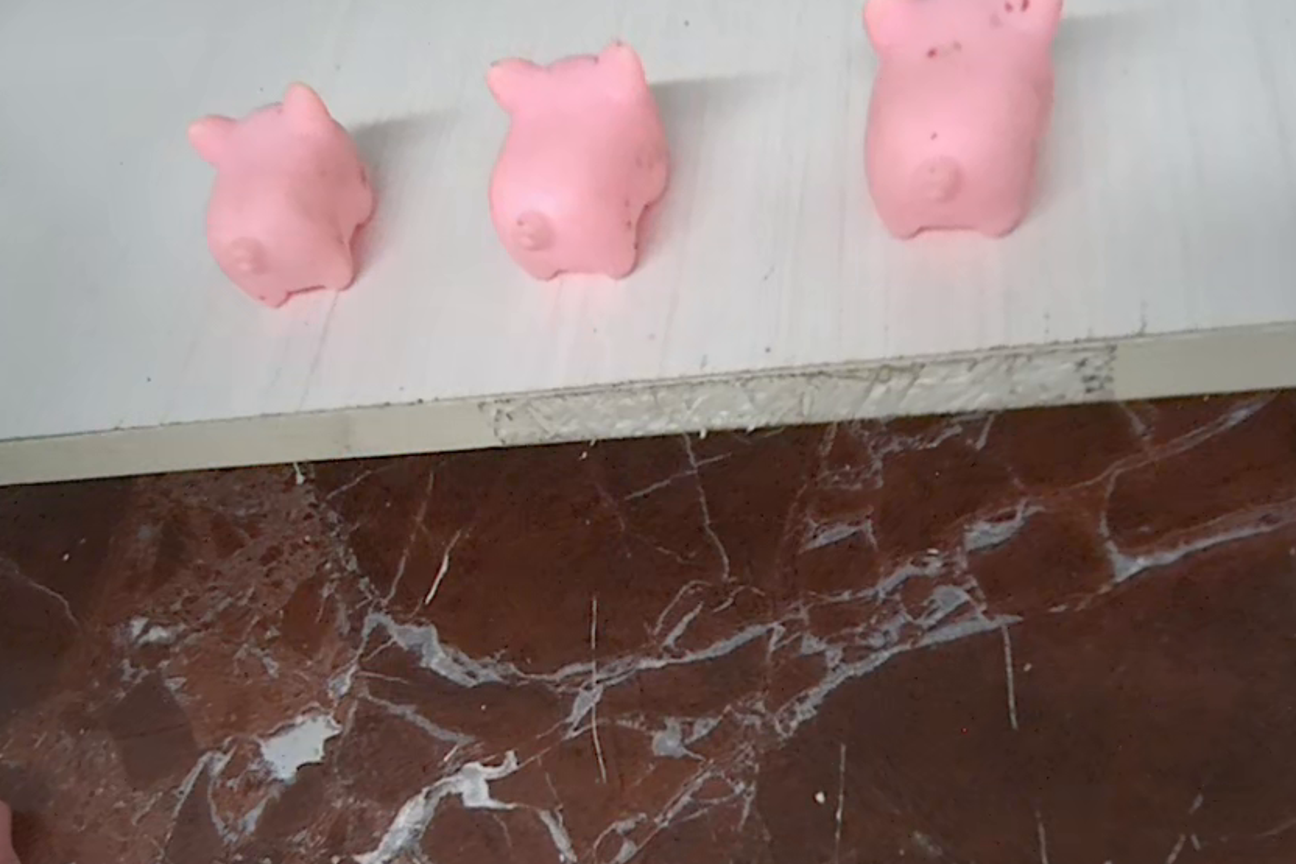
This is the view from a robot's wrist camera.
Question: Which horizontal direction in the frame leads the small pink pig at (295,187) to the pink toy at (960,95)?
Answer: right

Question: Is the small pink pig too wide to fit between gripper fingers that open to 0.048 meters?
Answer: no

